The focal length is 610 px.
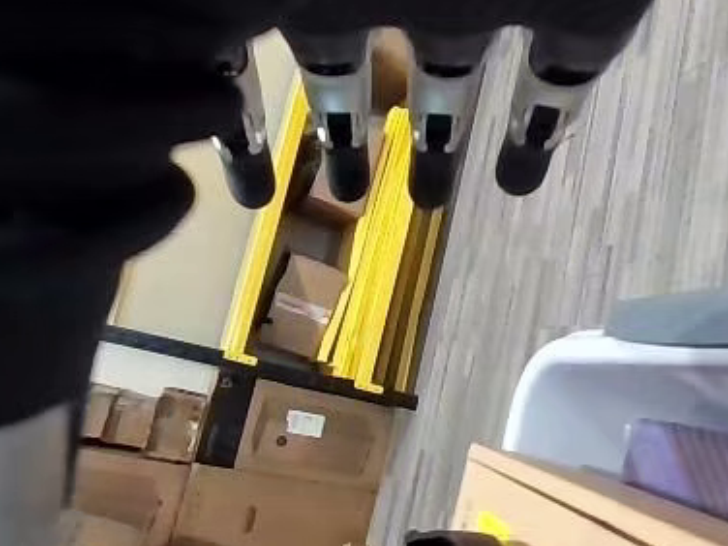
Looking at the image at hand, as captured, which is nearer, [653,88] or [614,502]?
[614,502]

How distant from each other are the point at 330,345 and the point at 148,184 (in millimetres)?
1696

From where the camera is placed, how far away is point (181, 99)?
0.219 feet

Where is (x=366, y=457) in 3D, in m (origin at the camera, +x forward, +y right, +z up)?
(1.784, 0.009, -0.547)

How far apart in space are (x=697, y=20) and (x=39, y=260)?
1.27 m

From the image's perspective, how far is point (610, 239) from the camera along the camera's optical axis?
1.15m

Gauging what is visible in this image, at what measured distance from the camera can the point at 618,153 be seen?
120.0cm

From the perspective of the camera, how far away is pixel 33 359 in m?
0.07

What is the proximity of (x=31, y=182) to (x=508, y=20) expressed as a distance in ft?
0.25

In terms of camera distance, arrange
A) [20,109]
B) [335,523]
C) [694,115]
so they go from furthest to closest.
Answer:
[335,523], [694,115], [20,109]

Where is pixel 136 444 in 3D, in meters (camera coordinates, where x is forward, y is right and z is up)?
(1.623, -0.612, -0.462)

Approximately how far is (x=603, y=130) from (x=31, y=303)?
52.91 inches

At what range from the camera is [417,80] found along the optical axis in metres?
0.14

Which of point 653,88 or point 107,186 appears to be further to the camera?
point 653,88

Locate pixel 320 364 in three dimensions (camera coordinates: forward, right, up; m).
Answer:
(1.758, -0.126, -0.268)

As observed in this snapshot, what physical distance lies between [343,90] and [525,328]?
1261mm

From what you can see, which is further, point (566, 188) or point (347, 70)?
point (566, 188)

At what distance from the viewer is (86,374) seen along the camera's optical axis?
7.7 centimetres

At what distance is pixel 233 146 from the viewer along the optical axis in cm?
15.2

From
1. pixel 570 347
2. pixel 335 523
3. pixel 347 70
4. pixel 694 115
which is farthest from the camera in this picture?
pixel 335 523

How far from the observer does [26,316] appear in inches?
2.56

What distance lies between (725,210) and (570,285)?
0.35 m

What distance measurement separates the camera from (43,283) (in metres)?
0.07
